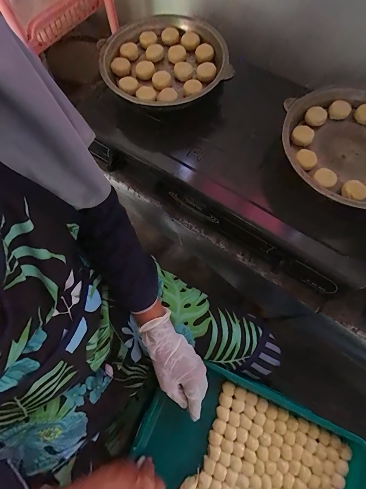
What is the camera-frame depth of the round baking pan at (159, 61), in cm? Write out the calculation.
Edges: (98, 68), (233, 68)
Physical span across the view: about 28.9 cm
Apparent span = 233 - 98 = 135 px
Focal length: about 260 px
Distance = focal length * physical span / apparent span = 260 * 28.9 / 135 = 55.7 cm
